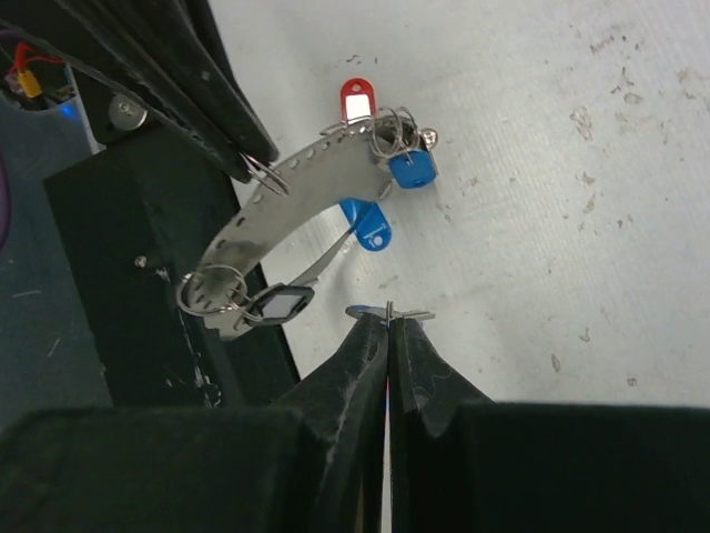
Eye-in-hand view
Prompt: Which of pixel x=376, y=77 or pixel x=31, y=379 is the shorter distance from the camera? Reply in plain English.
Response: Comparing pixel x=376, y=77 and pixel x=31, y=379, the smaller distance from the camera belongs to pixel x=376, y=77.

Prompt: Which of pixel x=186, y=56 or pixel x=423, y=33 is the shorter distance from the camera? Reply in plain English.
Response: Comparing pixel x=186, y=56 and pixel x=423, y=33, the smaller distance from the camera belongs to pixel x=186, y=56.

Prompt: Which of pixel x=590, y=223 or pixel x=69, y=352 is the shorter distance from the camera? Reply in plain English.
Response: Comparing pixel x=590, y=223 and pixel x=69, y=352, the smaller distance from the camera belongs to pixel x=590, y=223.

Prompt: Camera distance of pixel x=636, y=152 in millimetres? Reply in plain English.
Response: Pixel x=636, y=152 is at a depth of 275 millimetres.

